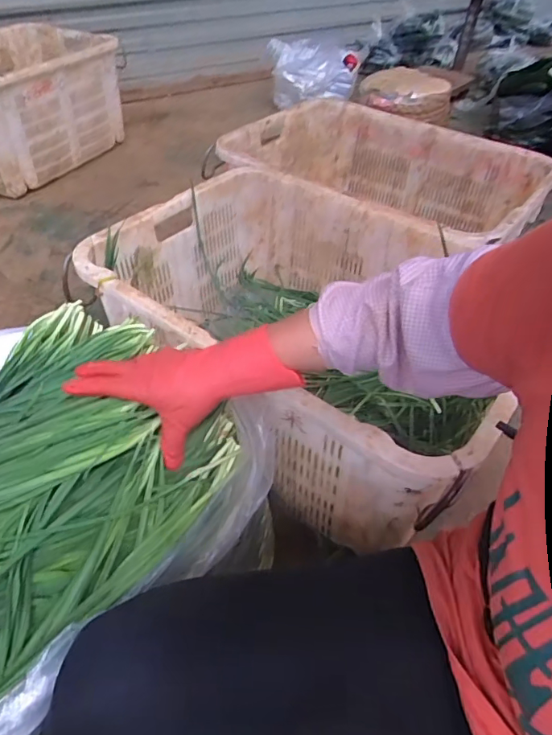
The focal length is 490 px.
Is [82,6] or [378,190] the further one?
[82,6]

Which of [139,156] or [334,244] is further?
[139,156]

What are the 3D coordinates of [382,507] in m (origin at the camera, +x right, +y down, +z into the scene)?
(0.134, 0.176, 0.613)

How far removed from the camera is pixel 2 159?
1.427 meters

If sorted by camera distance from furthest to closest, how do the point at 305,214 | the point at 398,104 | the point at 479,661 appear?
the point at 398,104 → the point at 305,214 → the point at 479,661

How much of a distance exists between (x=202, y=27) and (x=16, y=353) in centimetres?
224.0

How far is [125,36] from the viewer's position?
6.807 feet

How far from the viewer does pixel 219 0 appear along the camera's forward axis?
86.86 inches

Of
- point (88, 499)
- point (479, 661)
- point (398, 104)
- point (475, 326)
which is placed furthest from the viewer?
point (398, 104)

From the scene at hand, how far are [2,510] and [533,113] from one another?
6.790 ft

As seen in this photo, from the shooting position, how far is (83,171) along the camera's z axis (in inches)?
64.68

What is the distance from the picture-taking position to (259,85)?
239.5 centimetres

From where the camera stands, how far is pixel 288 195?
94.6cm

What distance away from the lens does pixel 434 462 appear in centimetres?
50.0

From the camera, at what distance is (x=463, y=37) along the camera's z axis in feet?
7.423

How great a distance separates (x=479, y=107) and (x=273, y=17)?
1.095 meters

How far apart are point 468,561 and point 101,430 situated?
0.358 meters

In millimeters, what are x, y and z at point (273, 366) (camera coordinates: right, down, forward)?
(-3, -1, 464)

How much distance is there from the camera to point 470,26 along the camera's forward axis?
7.567 feet

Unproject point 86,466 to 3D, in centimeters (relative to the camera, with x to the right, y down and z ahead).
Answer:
(-17.6, 9.2, 45.4)

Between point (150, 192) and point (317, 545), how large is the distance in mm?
1192

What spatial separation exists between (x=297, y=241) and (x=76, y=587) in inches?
30.25

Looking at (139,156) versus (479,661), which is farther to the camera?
(139,156)
